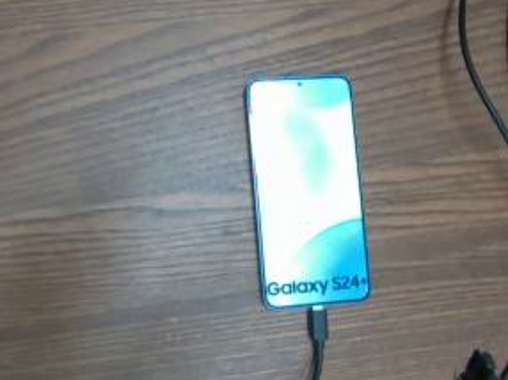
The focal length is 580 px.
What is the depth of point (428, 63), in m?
0.424
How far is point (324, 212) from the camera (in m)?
0.397
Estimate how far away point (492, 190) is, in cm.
42.2
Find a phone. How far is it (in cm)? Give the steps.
Pixel: (301, 107)
Edge pixels: (298, 79), (318, 304)
Span in pixels = sqrt((318 - 298)**2 + (304 - 79)**2) = 226 px
True span ~ 15.5 cm
Distance = focal length * true span / span in pixels = 580 * 15.5 / 226 = 39.8 cm
